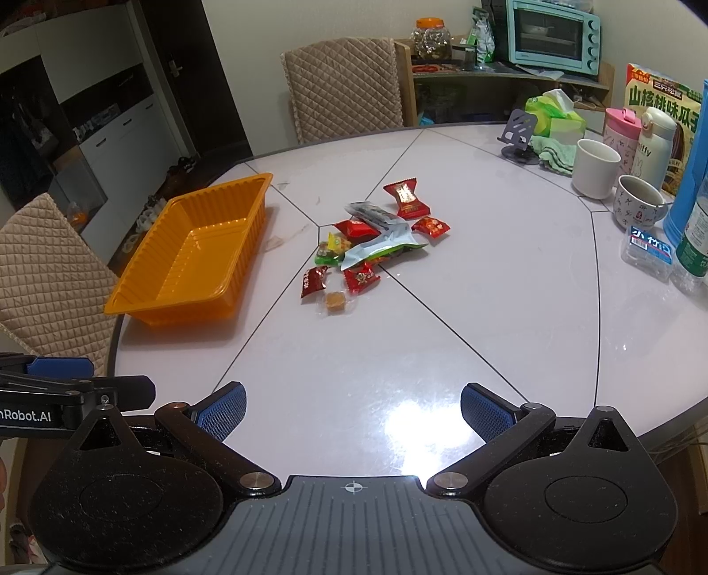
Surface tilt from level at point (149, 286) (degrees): 74
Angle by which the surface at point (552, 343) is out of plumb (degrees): 90
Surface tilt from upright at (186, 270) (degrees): 89
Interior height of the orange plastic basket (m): 0.065
